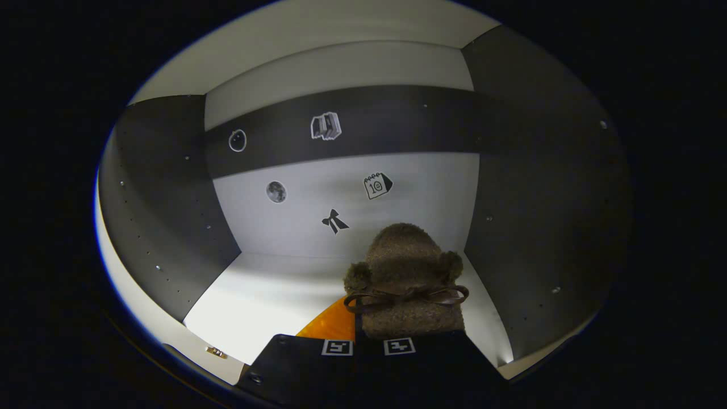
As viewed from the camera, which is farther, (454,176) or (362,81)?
(454,176)

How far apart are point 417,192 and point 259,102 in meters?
0.313

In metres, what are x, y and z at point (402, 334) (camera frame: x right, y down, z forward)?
(0.021, 0.080, 0.079)

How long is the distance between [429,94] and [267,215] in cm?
35.8

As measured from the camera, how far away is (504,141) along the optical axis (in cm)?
15.7

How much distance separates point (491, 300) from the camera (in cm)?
18.6

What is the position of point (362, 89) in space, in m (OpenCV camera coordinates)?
(-0.003, -0.193, 0.208)

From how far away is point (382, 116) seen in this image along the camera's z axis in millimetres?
225

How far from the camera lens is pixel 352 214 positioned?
0.296 m

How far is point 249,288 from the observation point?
25.1 cm

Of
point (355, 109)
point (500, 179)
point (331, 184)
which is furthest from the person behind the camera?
point (331, 184)

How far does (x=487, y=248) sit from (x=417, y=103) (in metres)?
0.261

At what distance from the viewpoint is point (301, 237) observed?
324 millimetres

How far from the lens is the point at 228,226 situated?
0.328 metres

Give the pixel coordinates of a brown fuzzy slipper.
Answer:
[404, 267]

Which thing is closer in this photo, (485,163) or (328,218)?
(485,163)

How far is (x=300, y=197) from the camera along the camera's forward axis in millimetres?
288

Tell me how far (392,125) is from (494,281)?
0.952ft
